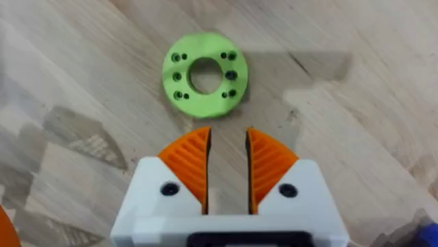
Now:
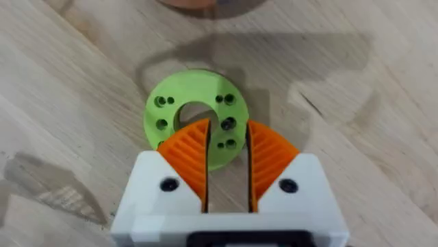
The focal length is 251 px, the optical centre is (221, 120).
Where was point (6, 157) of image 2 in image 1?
[46, 109]
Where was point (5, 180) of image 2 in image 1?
[44, 130]
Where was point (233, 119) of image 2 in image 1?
[234, 72]
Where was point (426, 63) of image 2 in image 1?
[391, 29]
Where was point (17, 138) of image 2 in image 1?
[55, 93]
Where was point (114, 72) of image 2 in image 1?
[138, 36]
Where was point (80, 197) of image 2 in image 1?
[106, 145]
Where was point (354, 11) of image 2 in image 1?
out of view
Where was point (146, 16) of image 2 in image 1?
out of view
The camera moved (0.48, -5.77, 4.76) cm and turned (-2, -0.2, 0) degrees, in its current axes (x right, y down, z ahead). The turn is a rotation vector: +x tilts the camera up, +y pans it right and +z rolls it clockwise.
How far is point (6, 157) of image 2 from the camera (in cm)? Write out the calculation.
Match in image 1: (46, 109)
Lens distortion: small
Without the rotation = (46, 109) rotated by (2, 0.2, 0) degrees = (47, 100)
Parallax in y = 100 - 157 = -57 px
Pixels from centre = 100 - 120 = -20 px
Depth = (focal length × move down - pixels from centre × move ahead) / parallax = (251 × (-5.77) - (-20) × 4.76) / (-57) = (-1448.27 - (-95.2)) / (-57) = -1353.07 / (-57) = 23.7 cm
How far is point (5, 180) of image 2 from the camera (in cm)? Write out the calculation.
Match in image 1: (44, 130)
Lens distortion: small
Without the rotation = (44, 130) rotated by (2, 0.2, 0) degrees = (45, 121)
Parallax in y = 121 - 180 = -59 px
Pixels from centre = 121 - 120 = 1 px
Depth = (focal length × move down - pixels from centre × move ahead) / parallax = (251 × (-5.77) - 1 × 4.76) / (-59) = (-1448.27 - 4.76) / (-59) = -1453.03 / (-59) = 24.6 cm
